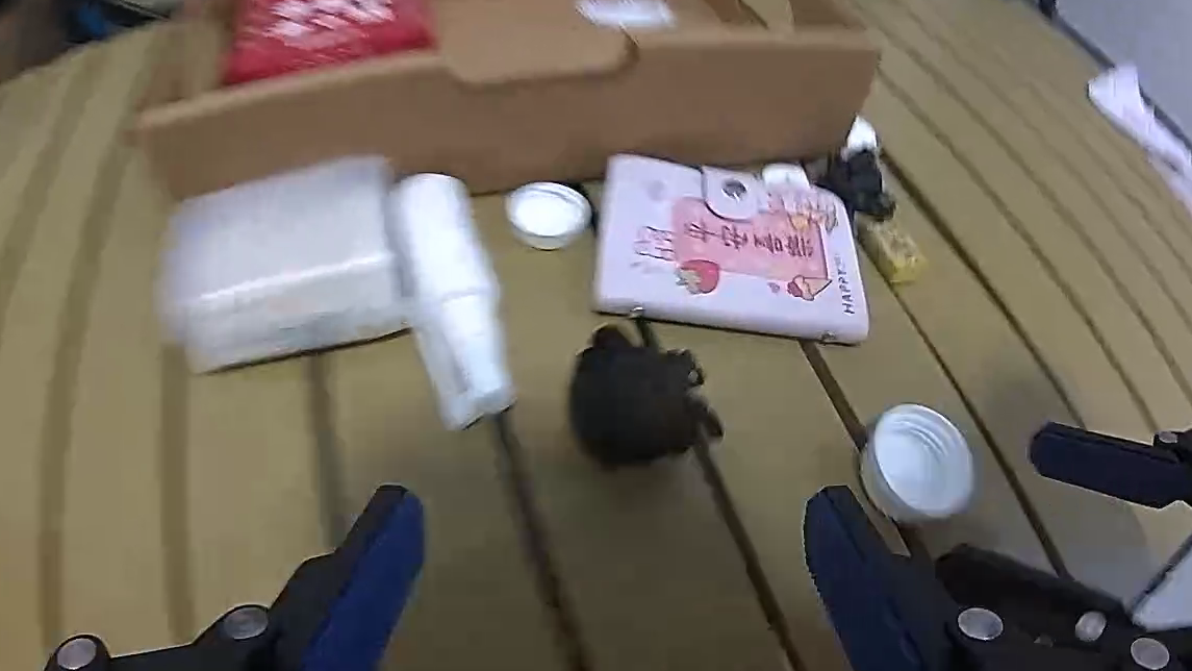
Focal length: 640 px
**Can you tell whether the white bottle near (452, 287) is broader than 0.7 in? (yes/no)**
yes

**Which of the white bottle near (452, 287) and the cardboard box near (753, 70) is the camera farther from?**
the cardboard box

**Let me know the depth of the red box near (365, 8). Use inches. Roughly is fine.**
approximately 11 in

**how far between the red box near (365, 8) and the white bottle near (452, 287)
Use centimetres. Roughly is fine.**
approximately 19 cm

